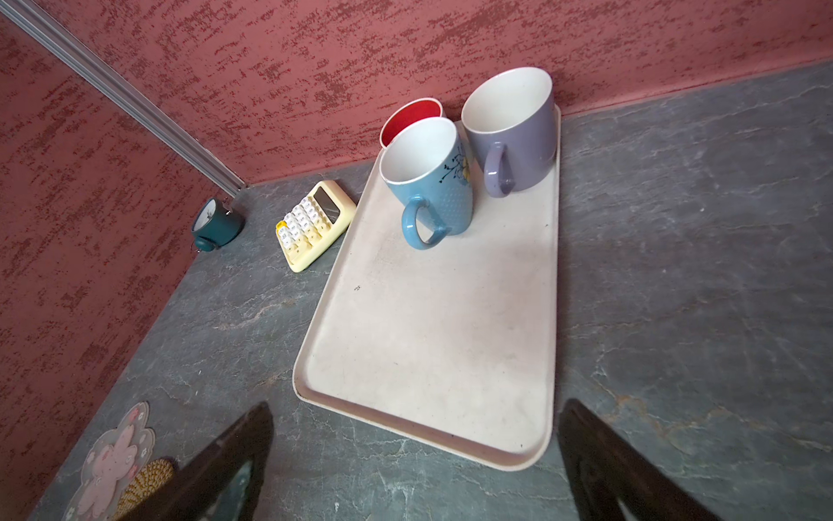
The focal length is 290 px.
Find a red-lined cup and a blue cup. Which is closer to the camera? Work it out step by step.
Red-lined cup: at (423, 107), depth ≈ 37.0 cm
Blue cup: at (437, 183), depth ≈ 26.4 cm
Comparison: 26.4 < 37.0
Closer: blue cup
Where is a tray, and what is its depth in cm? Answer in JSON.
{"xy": [426, 355], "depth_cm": 28.4}
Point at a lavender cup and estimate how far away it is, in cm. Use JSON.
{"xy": [507, 109], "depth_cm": 32.1}
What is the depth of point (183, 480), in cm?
6.4
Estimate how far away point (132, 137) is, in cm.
59.5
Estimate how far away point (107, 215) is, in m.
0.562
